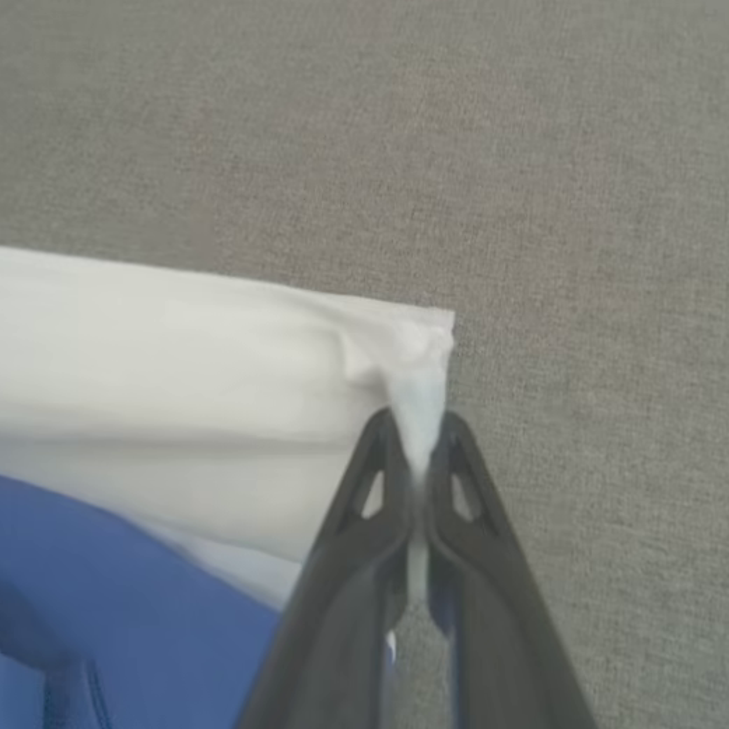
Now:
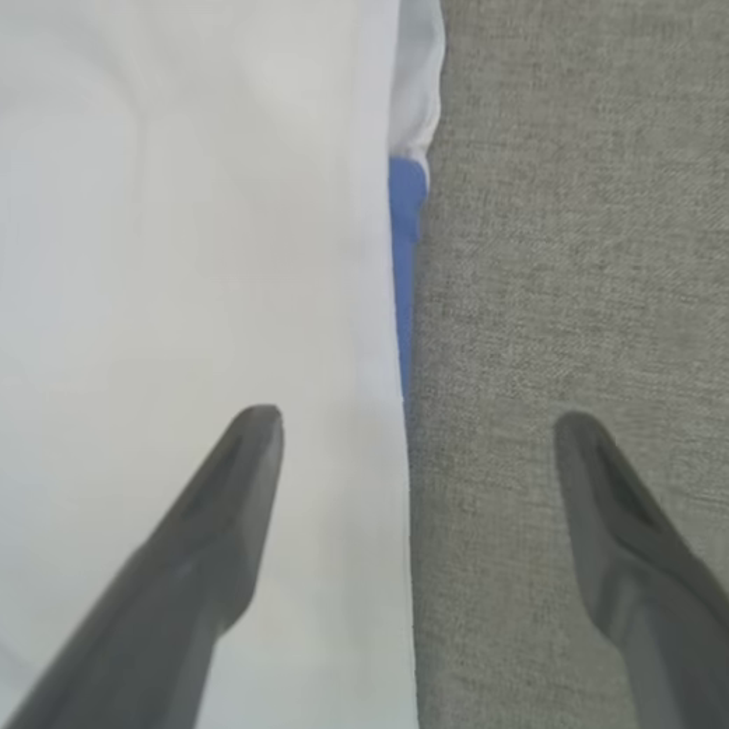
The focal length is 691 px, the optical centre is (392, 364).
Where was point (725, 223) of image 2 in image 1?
[614, 711]
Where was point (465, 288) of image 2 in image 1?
out of view
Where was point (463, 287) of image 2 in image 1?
out of view
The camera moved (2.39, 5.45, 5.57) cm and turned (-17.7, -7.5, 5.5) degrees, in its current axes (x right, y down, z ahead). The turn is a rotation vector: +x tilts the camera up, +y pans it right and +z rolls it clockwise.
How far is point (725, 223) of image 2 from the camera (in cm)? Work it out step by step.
Match in image 1: (614, 711)
Lens distortion: small
Without the rotation = (614, 711) rotated by (17.7, 7.5, -5.5) degrees = (714, 459)
Parallax in y = 459 - 223 = 236 px
Pixels from centre = 459 - 364 = 95 px
Depth = (focal length * move down - pixels from centre * move ahead) / parallax = (691 * 5.45 - 95 * 5.57) / 236 = (3765.95 - 529.15) / 236 = 3236.8 / 236 = 13.7 cm
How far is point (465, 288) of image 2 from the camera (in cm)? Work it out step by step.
Match in image 1: out of view, so can't triangulate
Depth by eye ~ 14.7 cm
